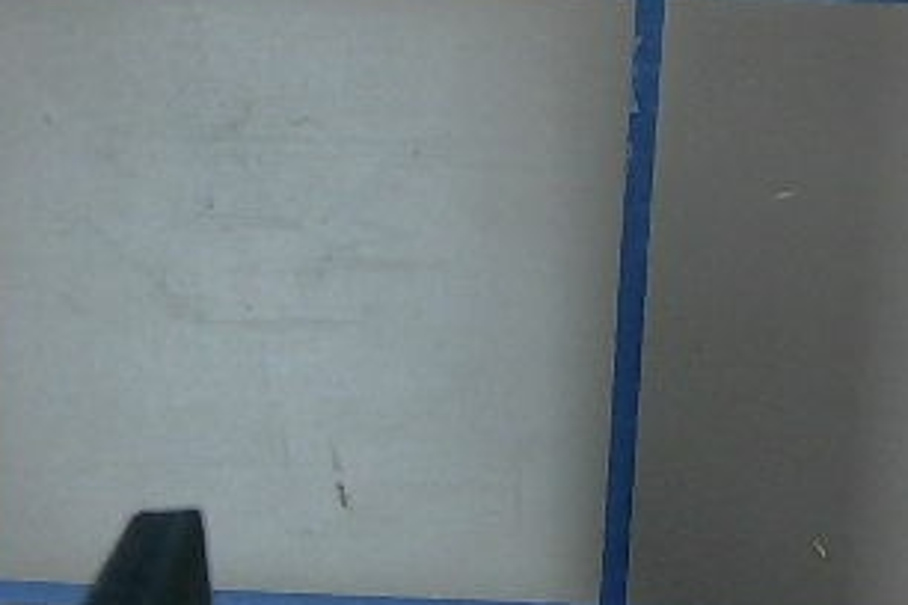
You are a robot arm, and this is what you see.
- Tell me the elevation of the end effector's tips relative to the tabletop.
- The tips are 0.327 meters up.
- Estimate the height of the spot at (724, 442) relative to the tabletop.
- Its height is 0.000 meters.
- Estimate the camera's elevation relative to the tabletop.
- It's 0.476 meters up.
